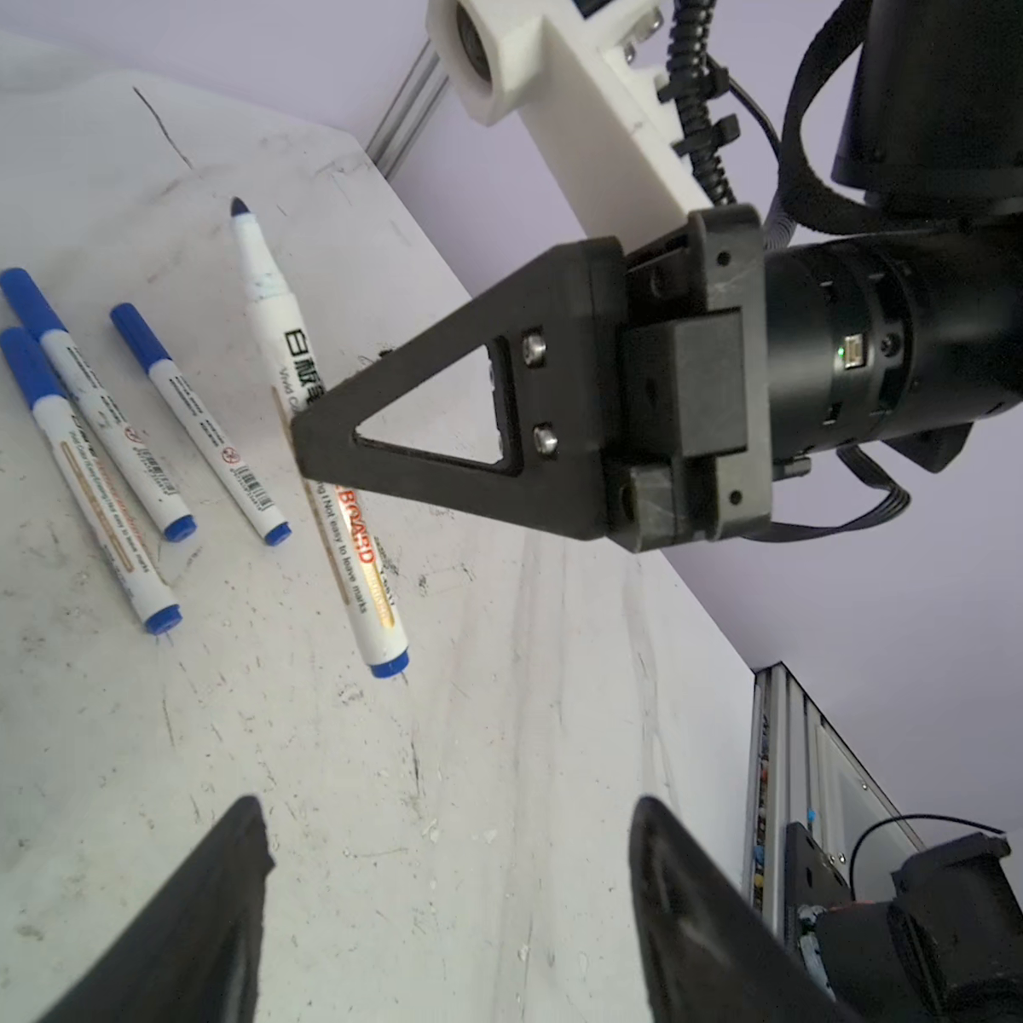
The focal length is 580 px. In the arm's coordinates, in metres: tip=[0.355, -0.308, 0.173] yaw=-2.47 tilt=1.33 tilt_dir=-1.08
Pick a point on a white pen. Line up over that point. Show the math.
White pen: pixel (137, 463)
Spot straight below the gripper: (149, 984)
Error right in the picture ~ -0.071 m
Error up in the picture ~ 0.161 m
Picture right, in the arm's axes = (cos(yaw), sin(yaw)) = (cos(-2.47), sin(-2.47)) = (-0.783, -0.622)
Picture up, in the arm's axes = (-sin(yaw), cos(yaw)) = (0.622, -0.783)
Move = error right * picture right + error up * picture up = -0.071 * (-0.783, -0.622) + 0.161 * (0.622, -0.783) = (0.156, -0.082) m
Goal = tip + move = (0.355, -0.308) + (0.156, -0.082) = (0.511, -0.390) m
Length of the move = sqrt(0.156**2 + (-0.082)**2) = 0.176 m
Lined up before moving (within 0.02 m)? 0.176 >= 0.02, so no
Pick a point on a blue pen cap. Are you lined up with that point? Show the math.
Blue pen cap: pixel (142, 343)
Spot straight below the gripper: (149, 984)
Error right in the picture ~ -0.095 m
Error up in the picture ~ 0.230 m
Picture right, in the arm's axes = (cos(yaw), sin(yaw)) = (cos(-2.47), sin(-2.47)) = (-0.783, -0.622)
Picture up, in the arm's axes = (-sin(yaw), cos(yaw)) = (0.622, -0.783)
Move = error right * picture right + error up * picture up = -0.095 * (-0.783, -0.622) + 0.230 * (0.622, -0.783) = (0.217, -0.121) m
Goal = tip + move = (0.355, -0.308) + (0.217, -0.121) = (0.572, -0.429) m
Length of the move = sqrt(0.217**2 + (-0.121)**2) = 0.248 m
Lined up (within 0.02 m)? 0.248 >= 0.02, so no
